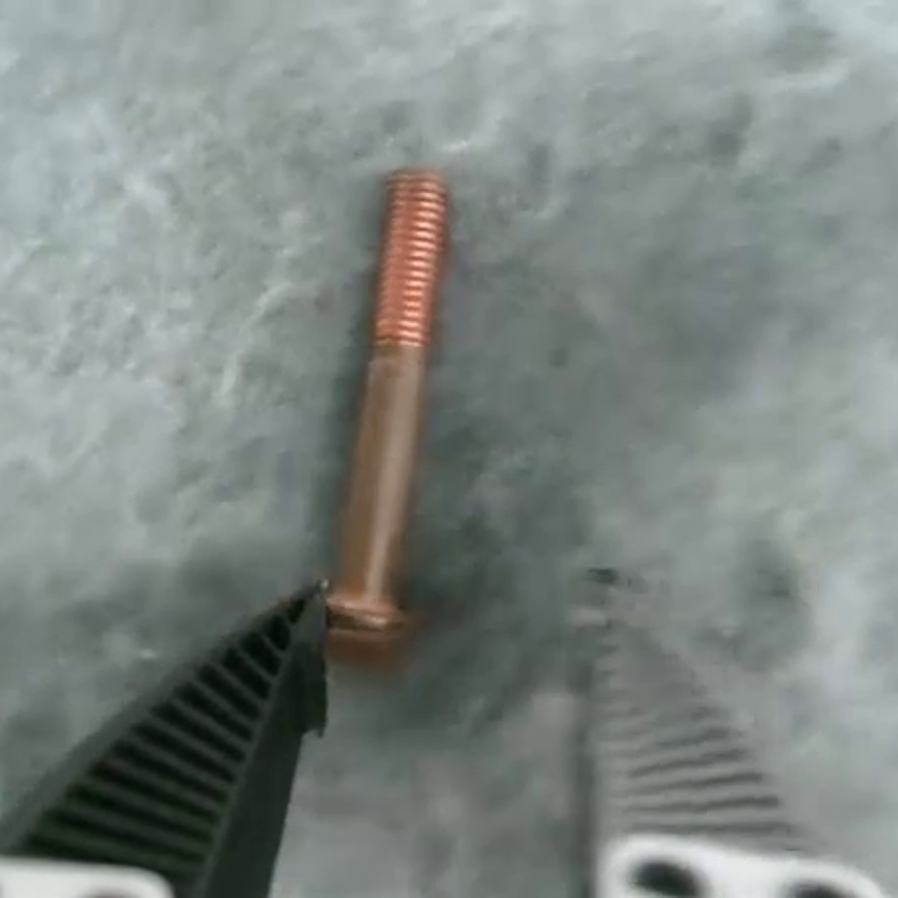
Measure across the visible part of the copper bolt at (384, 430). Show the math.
True size: about 7.4 cm
Endpoints: (361, 661), (412, 170)
Size in the image = sqrt((412 - 361)^2 + (661 - 170)^2) = 494 px
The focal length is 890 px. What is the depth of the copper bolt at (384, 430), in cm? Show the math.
Distance = focal length * true size / size in the image = 890 * 7.4 / 494 = 13.3 cm
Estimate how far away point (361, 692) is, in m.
0.14
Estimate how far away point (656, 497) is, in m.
0.14
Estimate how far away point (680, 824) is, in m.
0.08
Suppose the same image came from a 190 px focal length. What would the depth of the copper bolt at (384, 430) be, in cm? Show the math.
Distance = focal length * true size / size in the image = 190 * 7.4 / 494 = 2.8 cm
